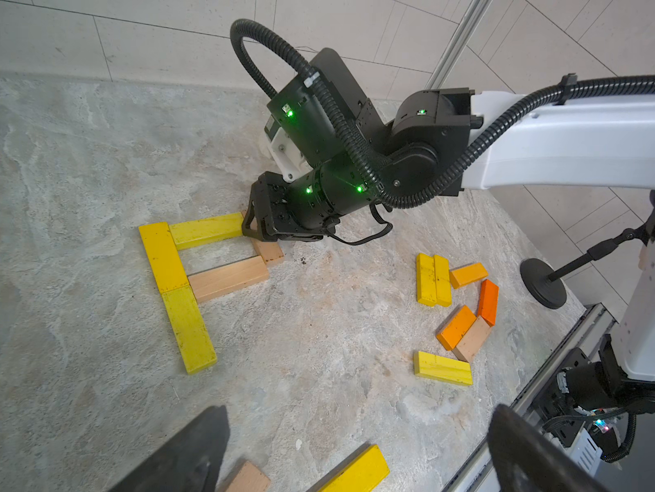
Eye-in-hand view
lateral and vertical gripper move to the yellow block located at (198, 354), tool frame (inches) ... left: 6.4, down: 4.7
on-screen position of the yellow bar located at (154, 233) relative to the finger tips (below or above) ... above
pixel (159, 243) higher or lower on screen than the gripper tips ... higher
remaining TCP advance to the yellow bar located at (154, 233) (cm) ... 23.4
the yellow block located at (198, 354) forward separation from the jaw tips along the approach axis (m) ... 0.145
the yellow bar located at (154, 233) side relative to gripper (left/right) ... left
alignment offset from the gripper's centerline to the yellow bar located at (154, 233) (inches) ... left: 9.3, down: 1.2
